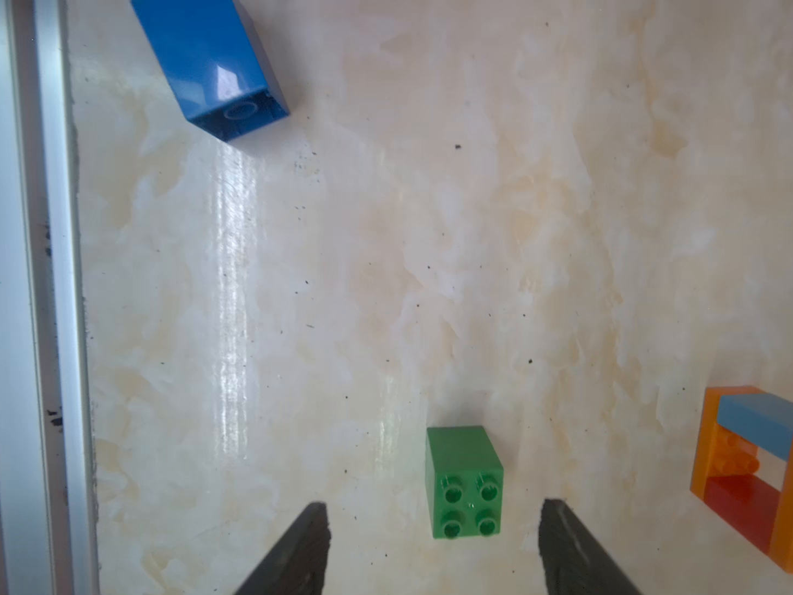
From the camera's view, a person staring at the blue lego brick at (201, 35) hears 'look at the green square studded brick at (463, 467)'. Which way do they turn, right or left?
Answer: right
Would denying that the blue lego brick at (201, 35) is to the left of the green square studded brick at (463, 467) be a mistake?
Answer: yes
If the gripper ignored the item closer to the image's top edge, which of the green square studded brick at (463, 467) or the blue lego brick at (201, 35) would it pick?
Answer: the green square studded brick
